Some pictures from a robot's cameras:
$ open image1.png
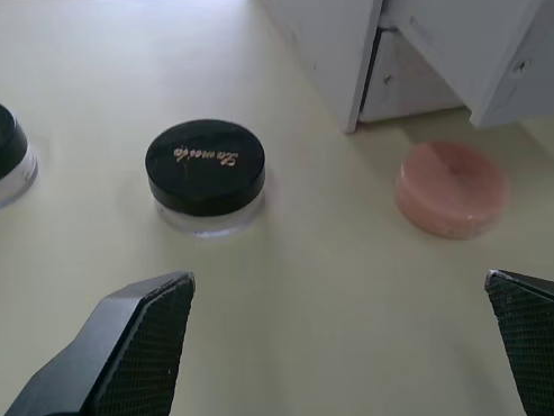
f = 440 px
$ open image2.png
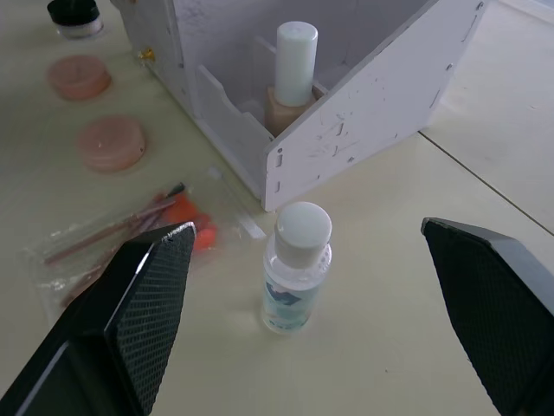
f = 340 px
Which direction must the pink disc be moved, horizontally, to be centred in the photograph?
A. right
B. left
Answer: A
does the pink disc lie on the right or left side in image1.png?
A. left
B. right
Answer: B
